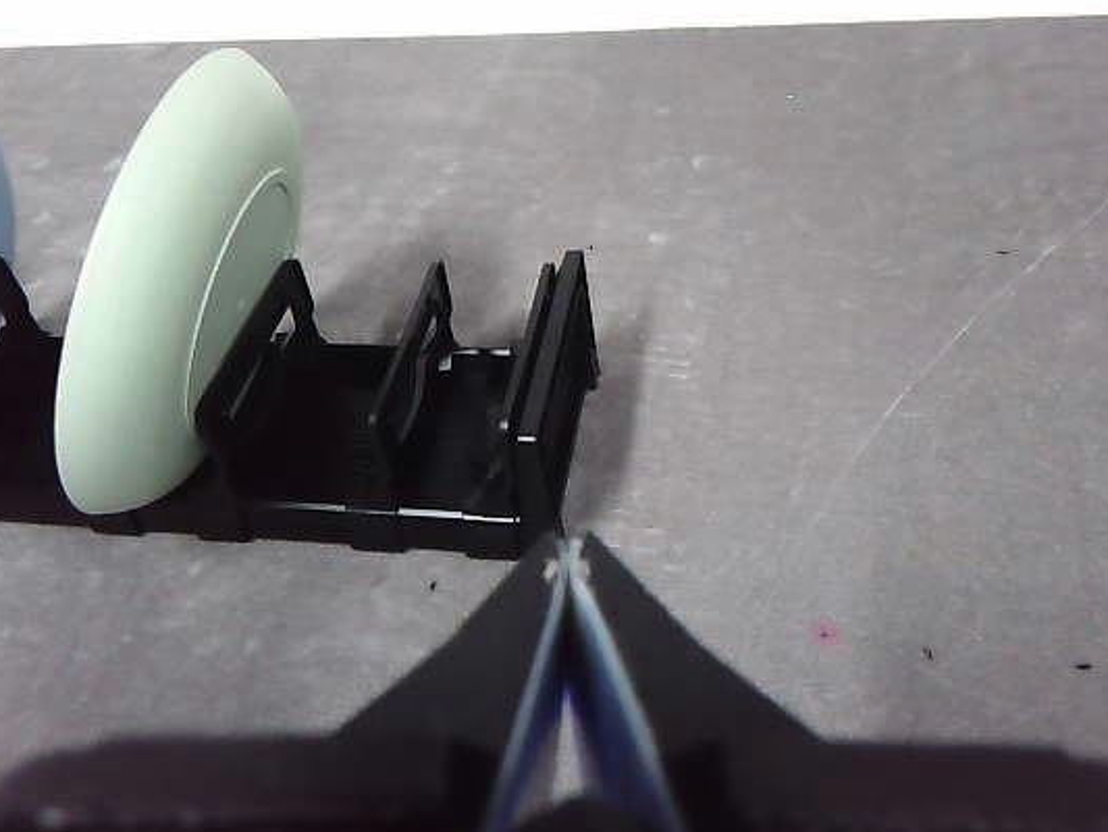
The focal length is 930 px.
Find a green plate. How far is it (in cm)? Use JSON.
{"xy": [169, 286], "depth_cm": 31.5}
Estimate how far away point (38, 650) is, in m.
0.39
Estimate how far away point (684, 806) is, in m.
0.07
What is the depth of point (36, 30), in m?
0.85
